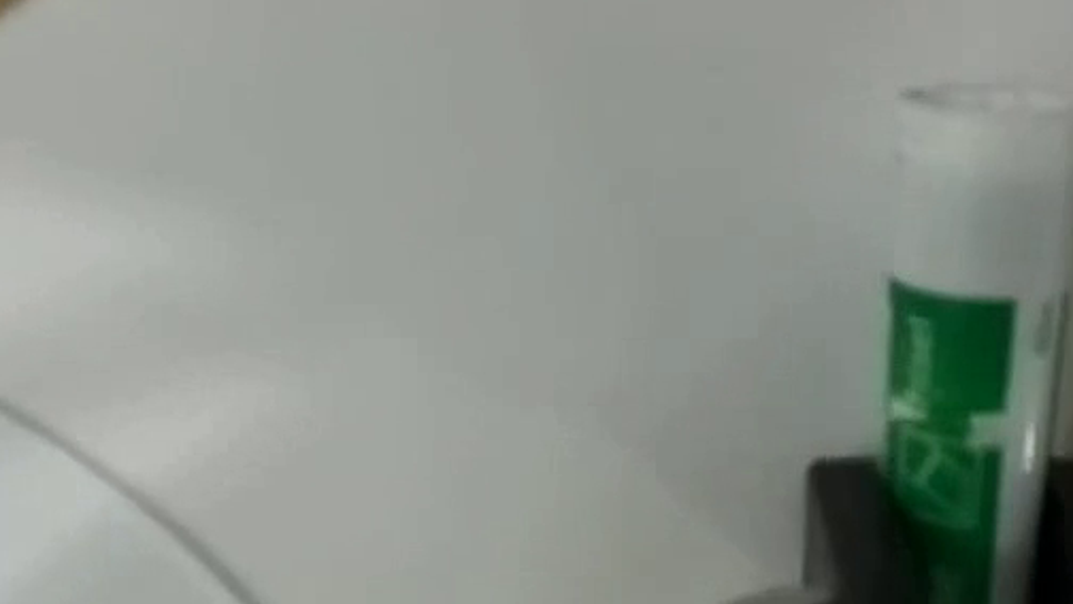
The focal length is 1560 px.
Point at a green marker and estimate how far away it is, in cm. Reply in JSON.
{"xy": [991, 137], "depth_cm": 14.3}
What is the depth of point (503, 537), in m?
0.176
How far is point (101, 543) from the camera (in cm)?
16.9
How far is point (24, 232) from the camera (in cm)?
15.9
